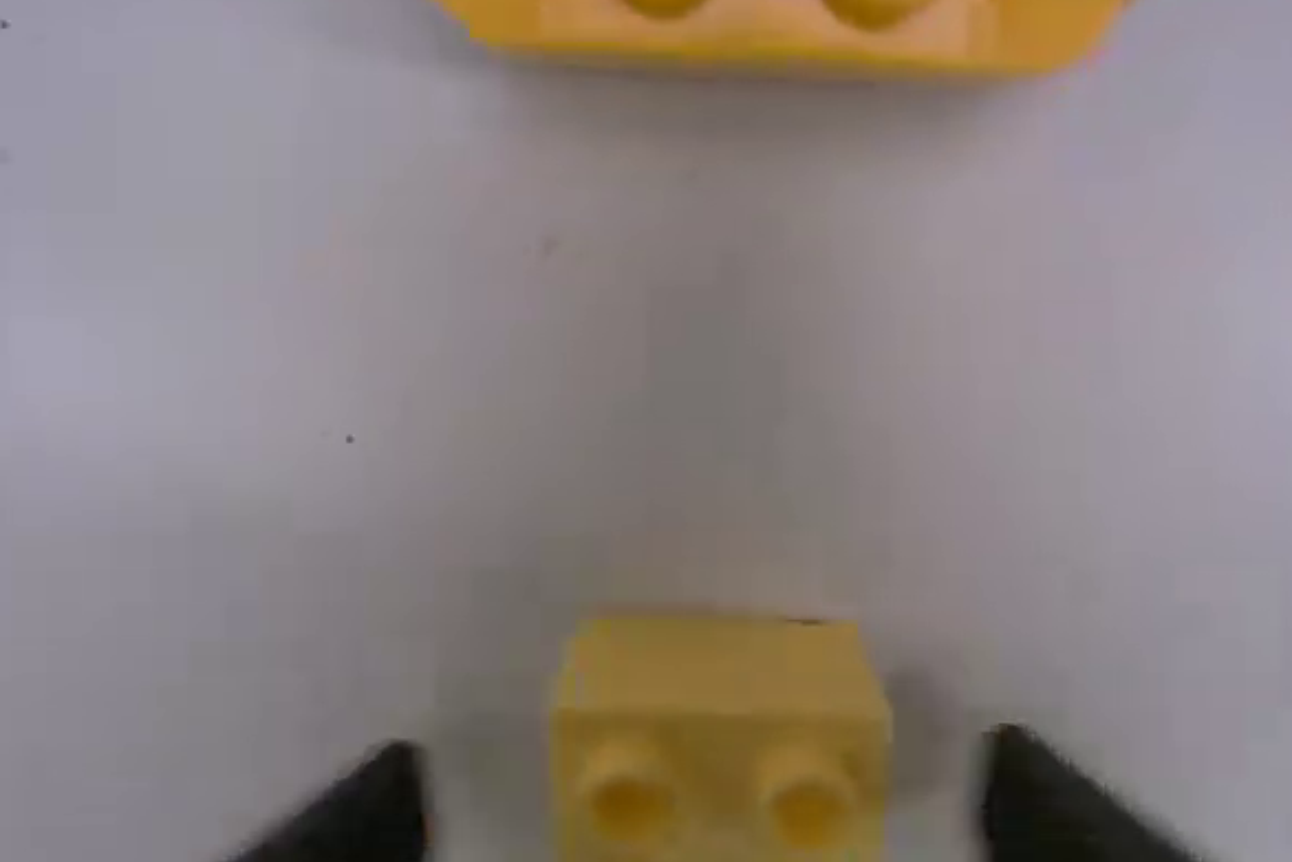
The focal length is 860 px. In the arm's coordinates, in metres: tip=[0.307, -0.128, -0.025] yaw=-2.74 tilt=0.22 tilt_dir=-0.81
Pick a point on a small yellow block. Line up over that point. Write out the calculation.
Small yellow block: at (719, 779)
Where the gripper would land: (704, 781)
Gap right in the image ~ 0.003 m
Gap up in the image ~ 0.010 m
Image right, in the arm's axes = (cos(yaw), sin(yaw)) = (cos(-2.74), sin(-2.74)) = (-0.920, -0.391)
Image up, in the arm's axes = (-sin(yaw), cos(yaw)) = (0.391, -0.920)
Move = gap right * image right + gap up * image up = 0.003 * (-0.920, -0.391) + 0.010 * (0.391, -0.920) = (0.001, -0.010) m
Target = tip + move = (0.307, -0.128) + (0.001, -0.010) = (0.308, -0.138) m
Distance to move = sqrt(0.001**2 + (-0.010)**2) = 0.010 m
Lined up before moving (within 0.02 m)? 0.010 < 0.02, so yes
